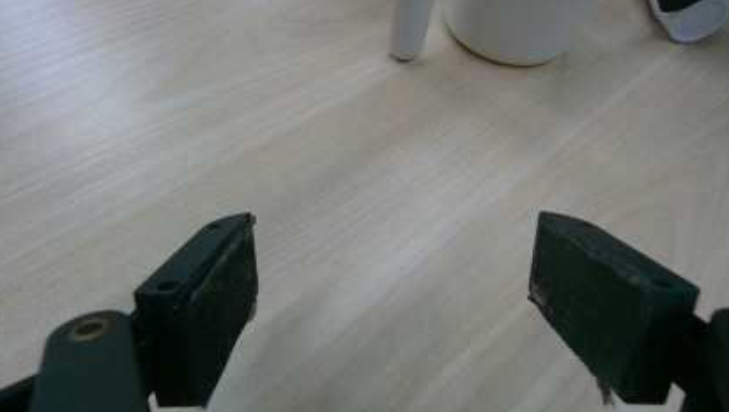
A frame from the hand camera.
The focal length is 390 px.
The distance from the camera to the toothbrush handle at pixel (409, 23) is 17.8 cm.
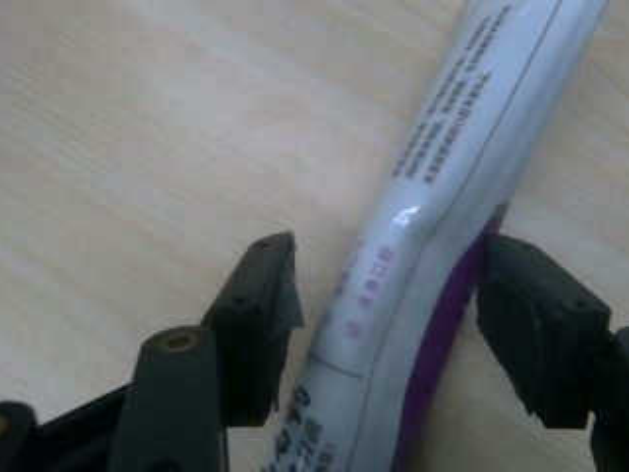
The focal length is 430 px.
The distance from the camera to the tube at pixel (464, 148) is 9.8 cm.
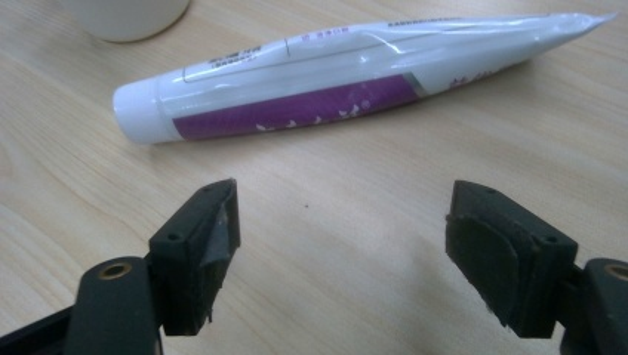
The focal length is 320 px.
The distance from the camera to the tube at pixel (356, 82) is 13.4 cm.
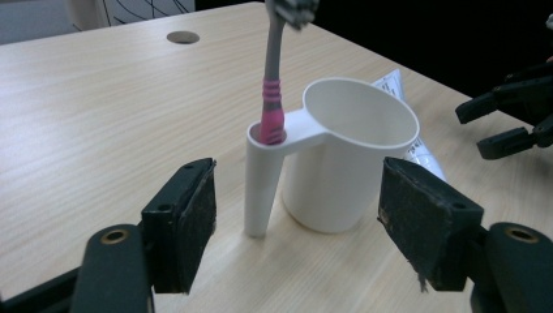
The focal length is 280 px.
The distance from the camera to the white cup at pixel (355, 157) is 16.1 cm.
